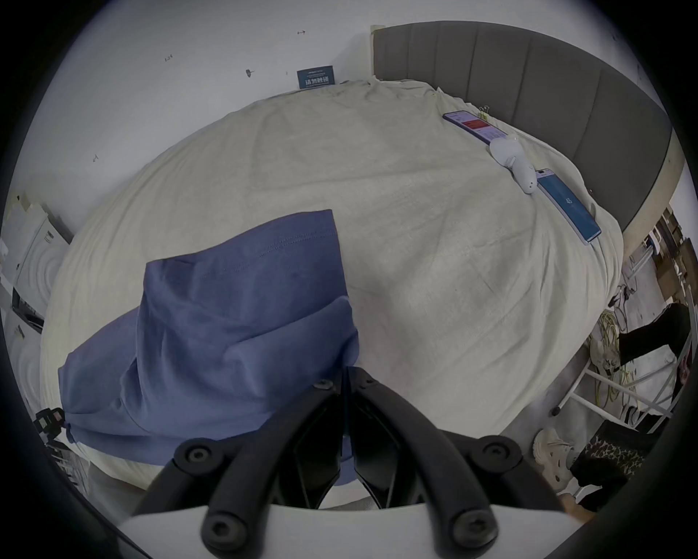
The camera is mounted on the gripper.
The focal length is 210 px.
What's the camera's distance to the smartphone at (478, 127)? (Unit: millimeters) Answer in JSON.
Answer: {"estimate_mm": 294}
